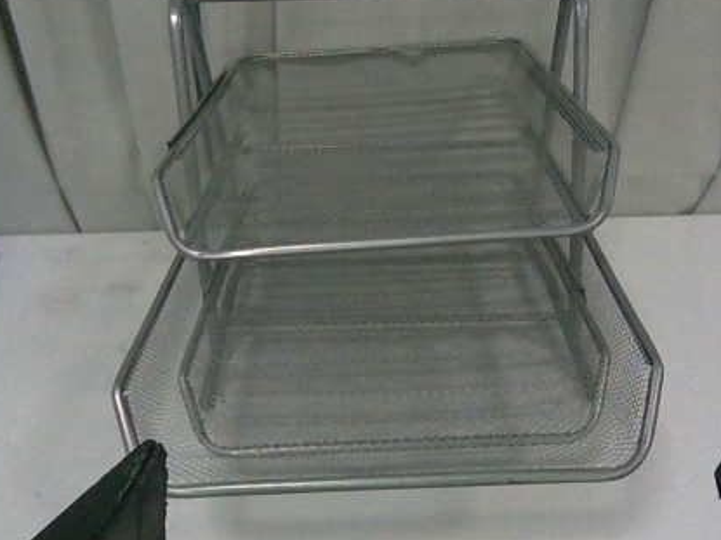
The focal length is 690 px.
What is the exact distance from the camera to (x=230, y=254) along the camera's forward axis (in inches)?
14.73

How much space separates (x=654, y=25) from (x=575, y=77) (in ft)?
0.64

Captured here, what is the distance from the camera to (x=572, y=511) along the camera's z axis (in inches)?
16.42

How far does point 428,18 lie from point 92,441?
458mm

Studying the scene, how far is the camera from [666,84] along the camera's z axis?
0.66 meters

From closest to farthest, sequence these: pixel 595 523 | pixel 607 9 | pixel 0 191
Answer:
pixel 595 523 < pixel 607 9 < pixel 0 191

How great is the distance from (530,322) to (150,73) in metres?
0.41

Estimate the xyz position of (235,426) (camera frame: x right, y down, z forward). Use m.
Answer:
(-0.089, 0.111, 0.488)

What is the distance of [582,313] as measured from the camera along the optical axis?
1.383 ft

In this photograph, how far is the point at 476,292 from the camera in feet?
2.06

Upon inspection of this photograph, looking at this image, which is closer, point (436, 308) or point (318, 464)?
point (318, 464)

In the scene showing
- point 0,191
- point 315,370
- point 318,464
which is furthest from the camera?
point 0,191

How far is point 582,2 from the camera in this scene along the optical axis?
0.47m

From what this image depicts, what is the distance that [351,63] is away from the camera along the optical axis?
25.96 inches

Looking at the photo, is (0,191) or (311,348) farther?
(0,191)

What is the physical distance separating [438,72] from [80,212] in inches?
15.79

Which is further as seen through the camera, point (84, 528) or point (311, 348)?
point (311, 348)

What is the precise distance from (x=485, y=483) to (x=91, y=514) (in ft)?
0.88

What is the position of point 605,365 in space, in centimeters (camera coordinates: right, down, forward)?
(13.0, 5.1, 36.4)

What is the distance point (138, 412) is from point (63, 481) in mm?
165

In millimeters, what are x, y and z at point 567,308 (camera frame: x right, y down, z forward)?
(149, 28, 497)

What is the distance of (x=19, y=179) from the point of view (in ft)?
2.35

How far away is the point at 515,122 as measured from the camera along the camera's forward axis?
0.69m
